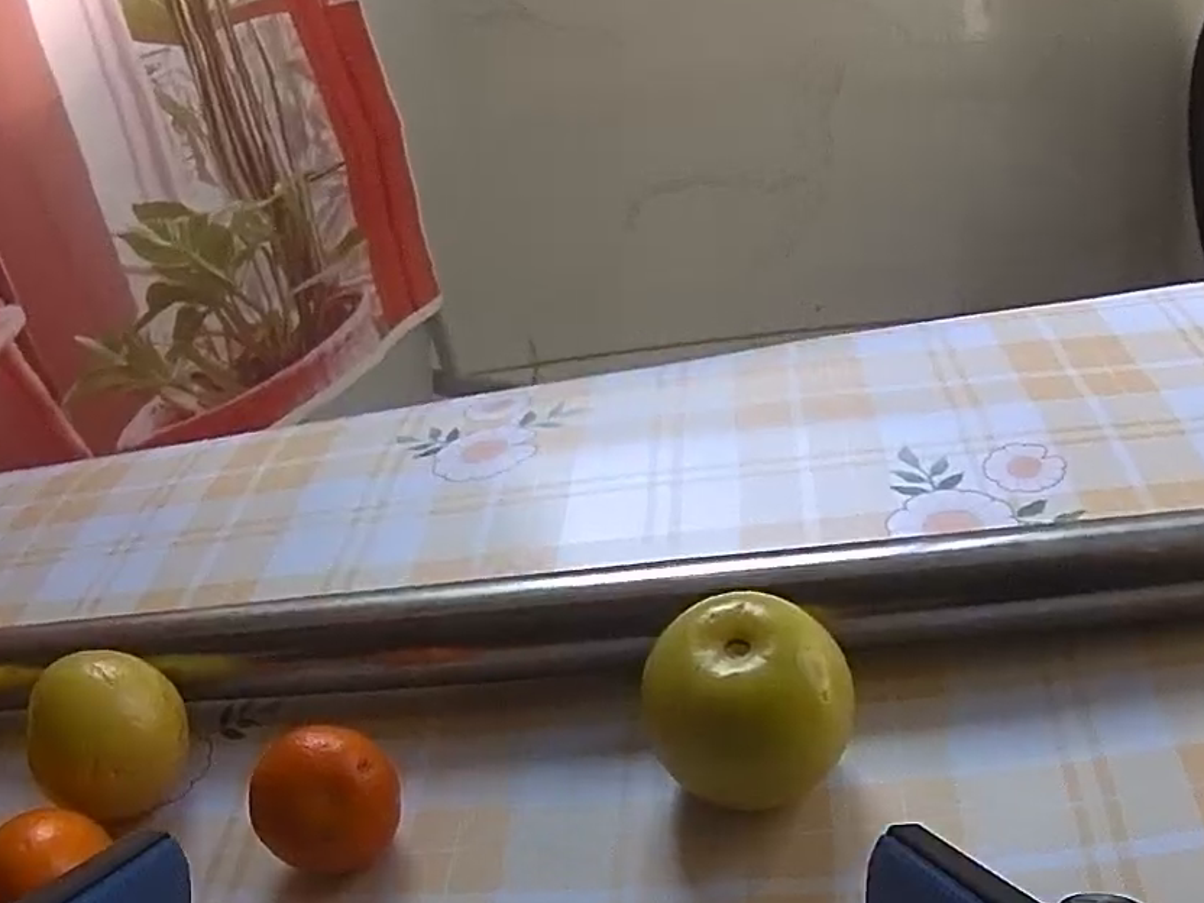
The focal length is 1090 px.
**Question:** If the robot clears objects from left to right in the image, which does it pick first, the yellow-green fruit near <107, 731> or the green apple?
**Answer:** the yellow-green fruit

**Question:** If the green apple were nudged slightly to the right from the camera's view, would the green apple and the yellow-green fruit near <107, 731> end up closer together or further apart?
**Answer:** further apart

